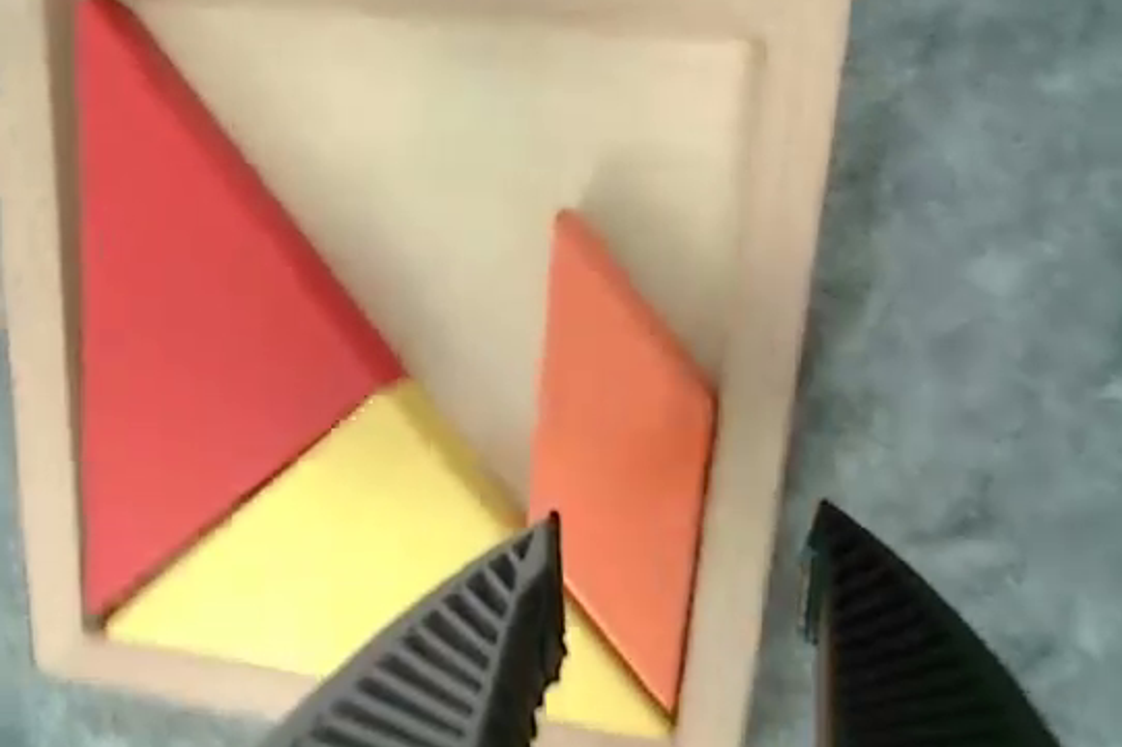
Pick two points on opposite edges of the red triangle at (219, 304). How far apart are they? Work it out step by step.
Actual size ~ 4.2 cm
Endpoints: (81, 306), (353, 303)
Size in pixels = sqrt((353 - 81)**2 + (306 - 303)**2) = 272 px
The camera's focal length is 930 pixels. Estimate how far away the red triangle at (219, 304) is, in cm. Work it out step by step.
Depth = focal length * actual size / size in pixels = 930 * 4.2 / 272 = 14.4 cm
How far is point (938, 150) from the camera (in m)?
0.126
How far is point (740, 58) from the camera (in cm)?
12.5
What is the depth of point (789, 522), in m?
0.142
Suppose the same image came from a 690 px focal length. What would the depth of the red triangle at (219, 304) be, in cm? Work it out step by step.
Depth = focal length * actual size / size in pixels = 690 * 4.2 / 272 = 10.7 cm
